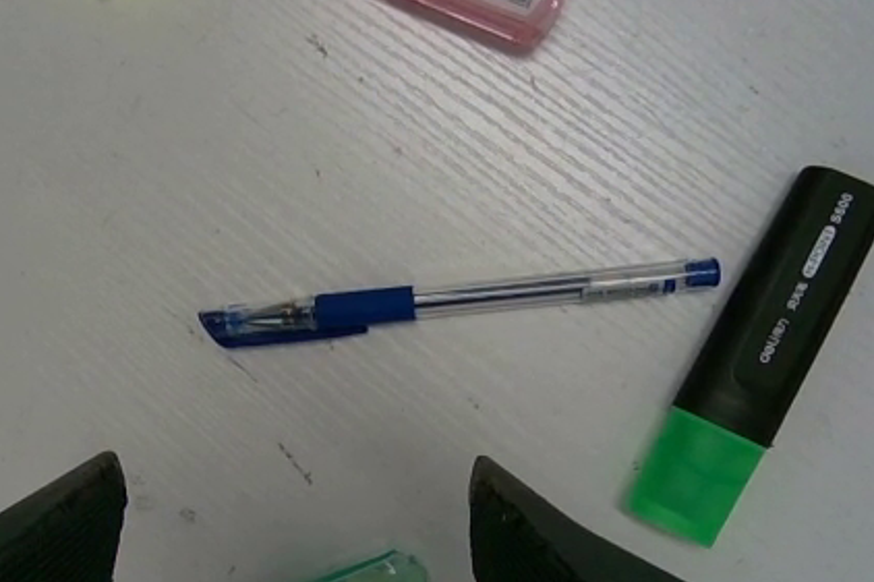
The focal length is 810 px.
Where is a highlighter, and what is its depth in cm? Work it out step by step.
Position in the image: (756, 355)
Edge pixels: (667, 530), (849, 176)
Size in the image = √((849 - 667)² + (530 - 176)²) = 398 px
Physical size ≈ 10.4 cm
Depth = focal length × physical size / size in the image = 810 × 10.4 / 398 = 21.2 cm
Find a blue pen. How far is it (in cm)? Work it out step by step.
Position in the image: (342, 313)
Edge pixels: (210, 331), (719, 265)
Size in the image = √((719 - 210)² + (331 - 265)²) = 513 px
Physical size ≈ 14.7 cm
Depth = focal length × physical size / size in the image = 810 × 14.7 / 513 = 23.2 cm
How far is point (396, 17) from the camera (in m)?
0.234
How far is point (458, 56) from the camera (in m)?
0.232
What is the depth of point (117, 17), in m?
0.249
